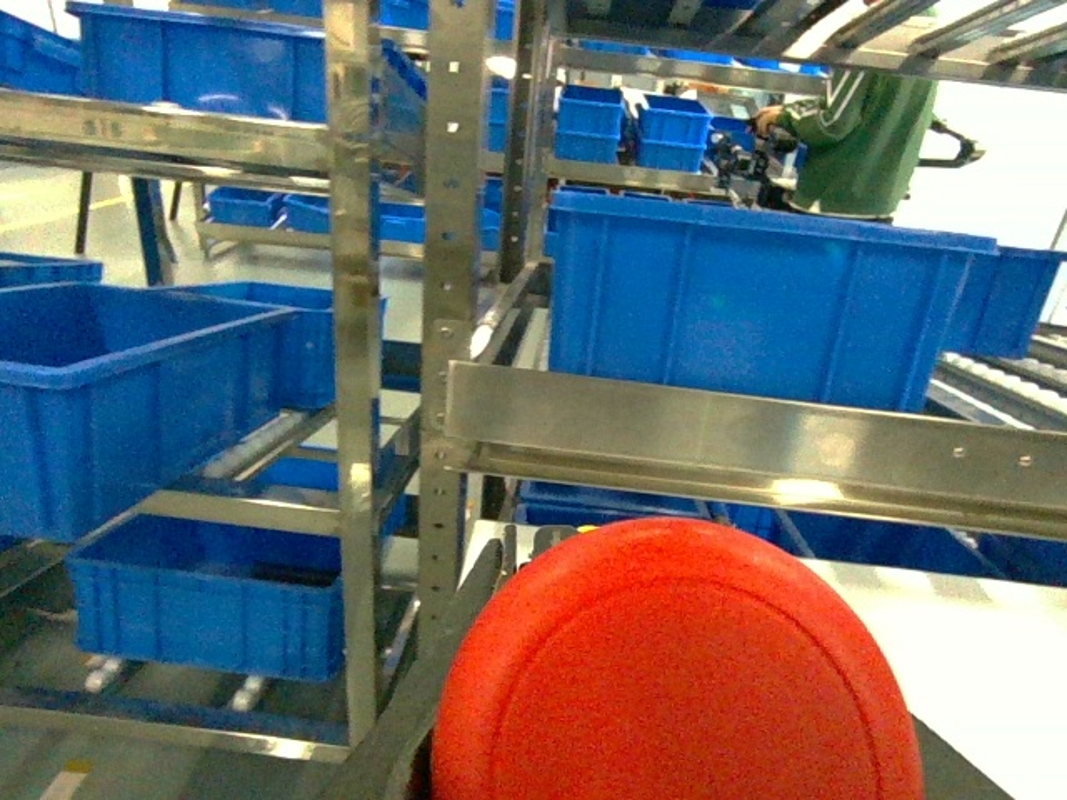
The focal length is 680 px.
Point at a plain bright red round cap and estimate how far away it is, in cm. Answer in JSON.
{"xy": [664, 659], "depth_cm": 6.3}
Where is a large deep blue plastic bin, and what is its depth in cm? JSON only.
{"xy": [694, 295], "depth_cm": 54.6}
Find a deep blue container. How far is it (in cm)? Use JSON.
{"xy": [1006, 290], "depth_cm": 102.4}
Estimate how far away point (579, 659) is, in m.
0.063
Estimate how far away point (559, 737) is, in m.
0.063
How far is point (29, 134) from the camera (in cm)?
61.2
